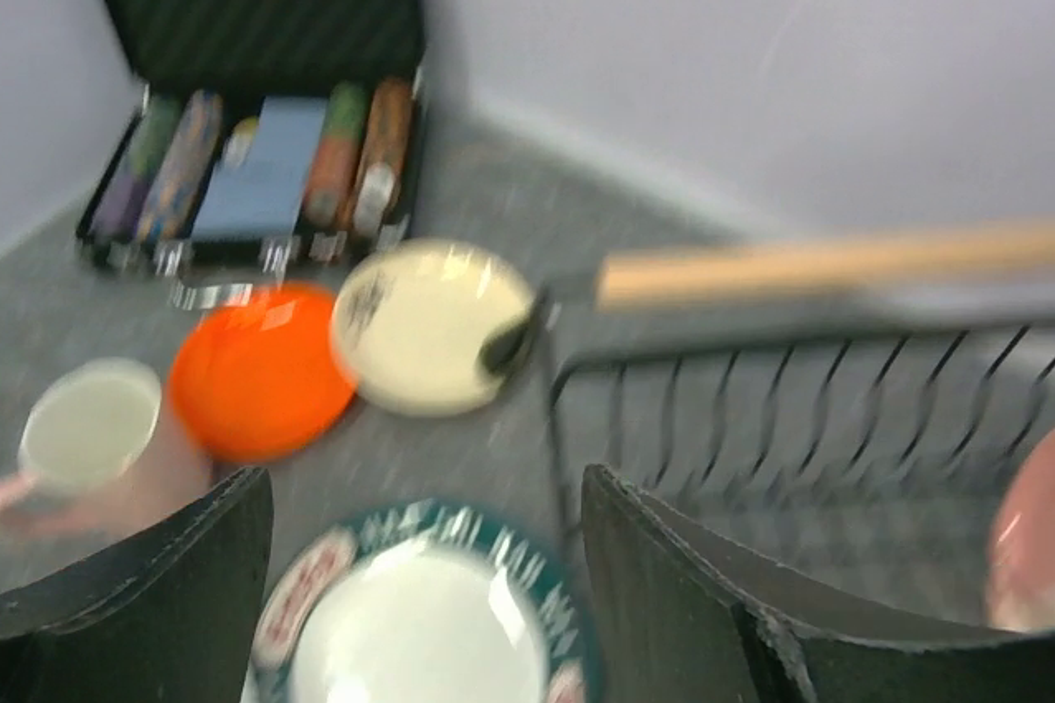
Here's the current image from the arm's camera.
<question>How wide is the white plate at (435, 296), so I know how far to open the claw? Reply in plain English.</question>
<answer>Best guess: 115 mm.</answer>
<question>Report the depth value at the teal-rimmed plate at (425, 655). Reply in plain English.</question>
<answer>That's 416 mm.</answer>
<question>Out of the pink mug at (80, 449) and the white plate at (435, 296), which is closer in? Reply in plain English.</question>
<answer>The pink mug is in front.</answer>
